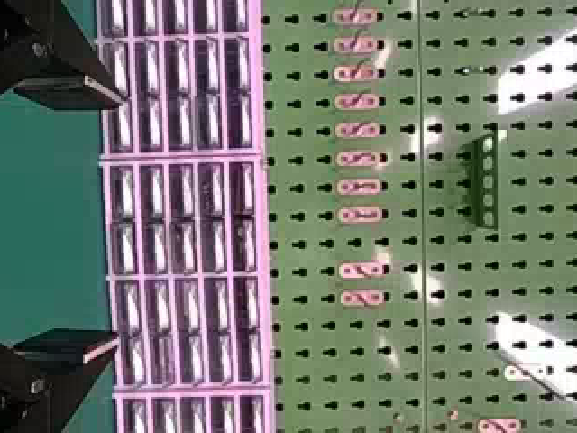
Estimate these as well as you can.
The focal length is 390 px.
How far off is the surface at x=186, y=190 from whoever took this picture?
The camera is 21.4 in from the surface at x=186, y=190.

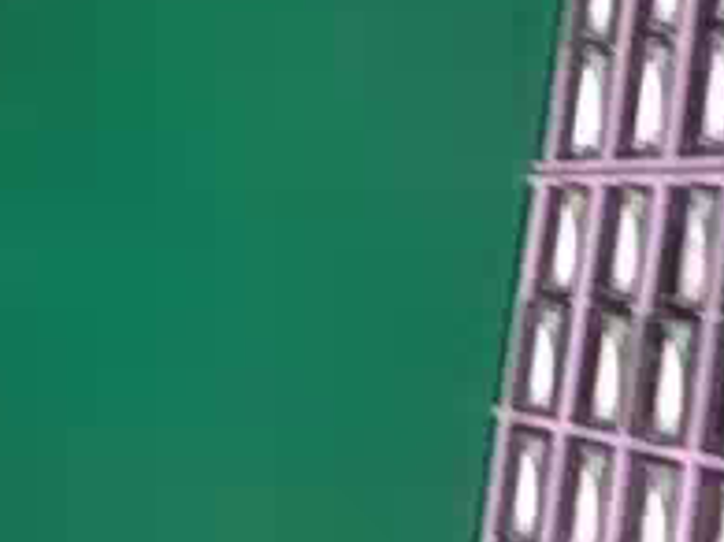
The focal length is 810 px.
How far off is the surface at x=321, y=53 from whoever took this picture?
The camera is 16.5 in from the surface at x=321, y=53.

